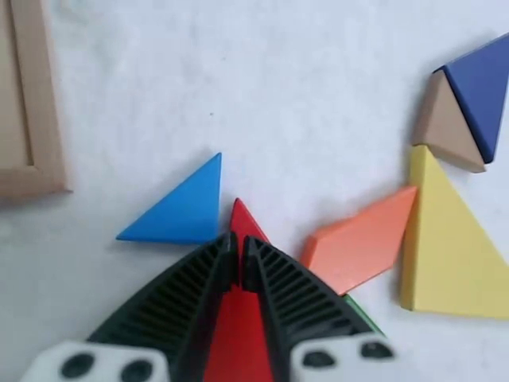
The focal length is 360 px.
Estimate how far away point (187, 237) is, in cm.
12.6
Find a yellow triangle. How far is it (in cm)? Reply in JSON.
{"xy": [445, 247], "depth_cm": 14.5}
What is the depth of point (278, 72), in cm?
14.6
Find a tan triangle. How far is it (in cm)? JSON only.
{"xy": [445, 131], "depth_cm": 14.9}
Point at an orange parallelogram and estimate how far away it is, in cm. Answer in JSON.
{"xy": [358, 239], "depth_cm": 13.8}
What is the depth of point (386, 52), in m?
0.154
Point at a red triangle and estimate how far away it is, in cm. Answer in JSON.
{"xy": [240, 217], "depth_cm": 13.3}
